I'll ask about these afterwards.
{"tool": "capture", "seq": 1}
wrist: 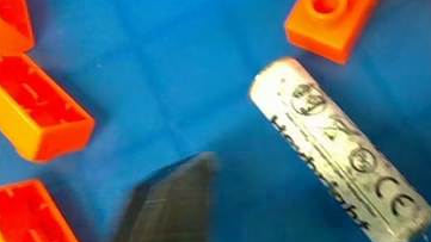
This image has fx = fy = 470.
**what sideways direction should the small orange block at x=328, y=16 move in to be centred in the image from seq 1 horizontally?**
left

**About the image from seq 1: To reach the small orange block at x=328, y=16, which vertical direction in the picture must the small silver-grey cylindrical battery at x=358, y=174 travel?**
up

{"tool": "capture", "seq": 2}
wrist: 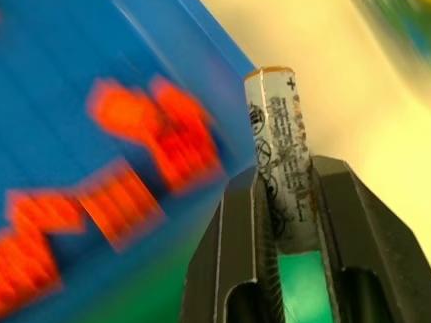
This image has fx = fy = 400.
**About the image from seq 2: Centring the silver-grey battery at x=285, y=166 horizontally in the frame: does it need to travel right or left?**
left

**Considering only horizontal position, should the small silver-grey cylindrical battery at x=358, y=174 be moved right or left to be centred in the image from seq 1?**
left

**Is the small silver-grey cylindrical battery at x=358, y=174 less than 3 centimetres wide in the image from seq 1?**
yes

